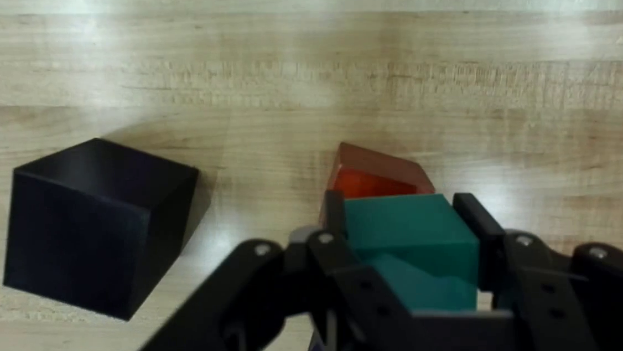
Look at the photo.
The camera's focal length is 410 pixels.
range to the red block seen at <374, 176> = 194 millimeters
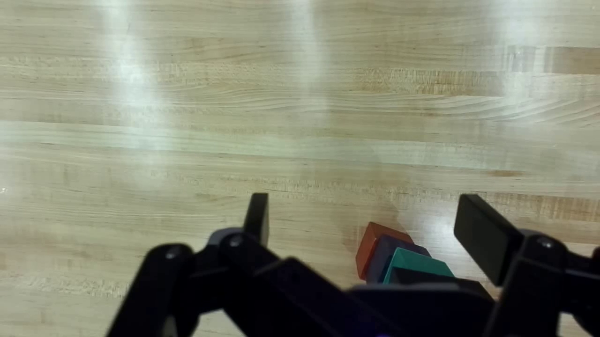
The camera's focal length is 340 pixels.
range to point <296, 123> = 397 millimeters
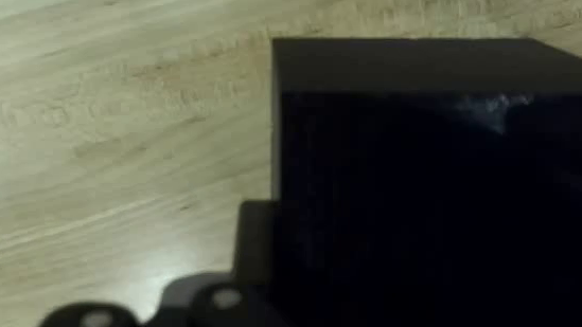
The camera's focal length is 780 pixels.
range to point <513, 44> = 187 millimeters
